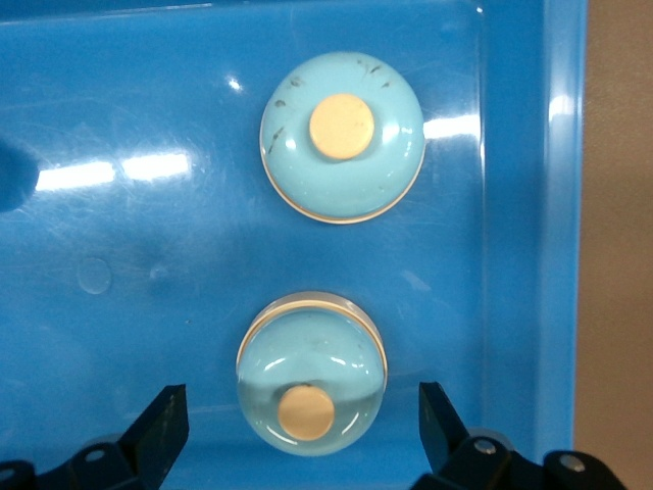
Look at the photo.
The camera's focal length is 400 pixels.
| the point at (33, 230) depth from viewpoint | 172 mm |
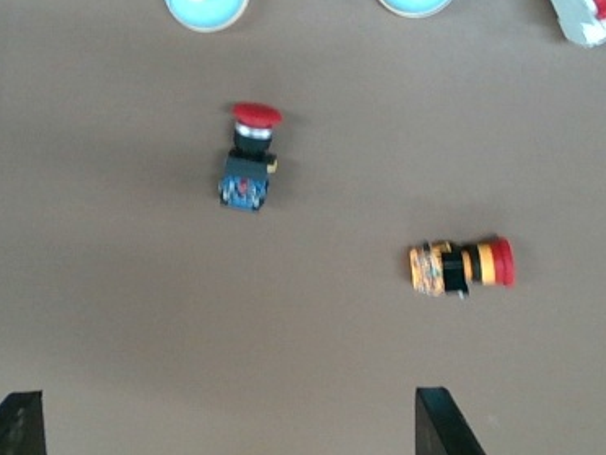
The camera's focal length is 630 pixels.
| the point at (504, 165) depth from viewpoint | 490 mm |
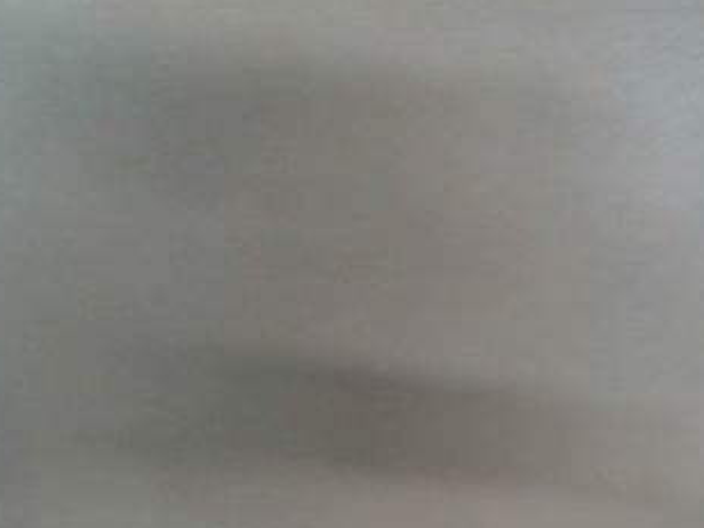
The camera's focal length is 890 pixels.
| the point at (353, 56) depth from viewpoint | 257 mm |
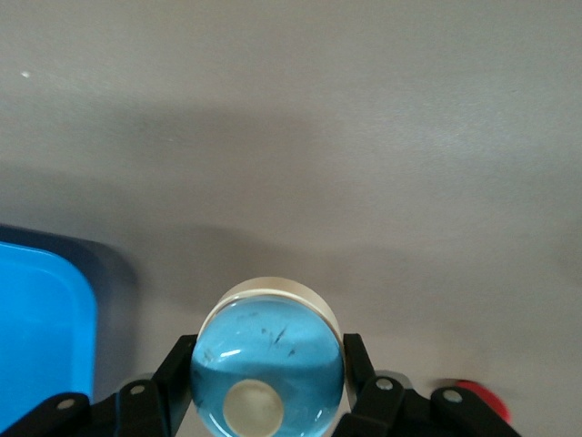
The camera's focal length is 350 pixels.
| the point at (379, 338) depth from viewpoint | 253 mm |
